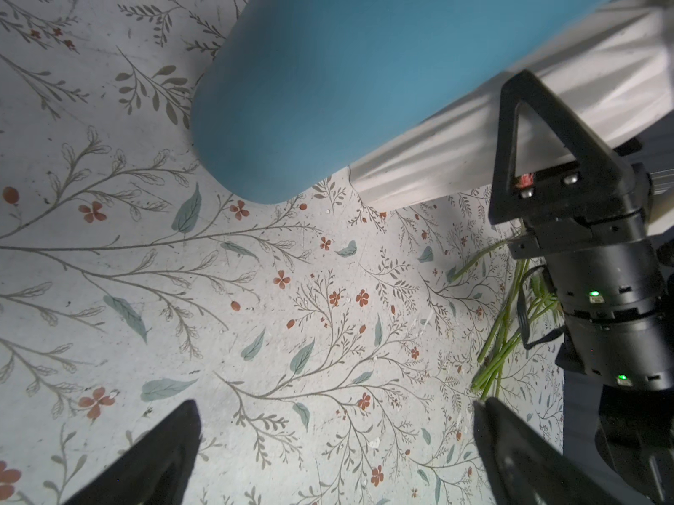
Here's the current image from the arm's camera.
The depth of the surface at column 95, row 375 is 0.164 m.
Looking through the camera, the surface at column 312, row 326 is about 0.255 m away.
Between the surface at column 303, row 383 and the surface at column 282, row 104, the one lying at greater depth is the surface at column 303, row 383.
The image puts the surface at column 614, row 91 at a depth of 0.149 m.
Looking through the camera, the surface at column 555, row 368 is about 0.622 m away.
The distance between the lens and the surface at column 419, row 338 is 0.344 m.
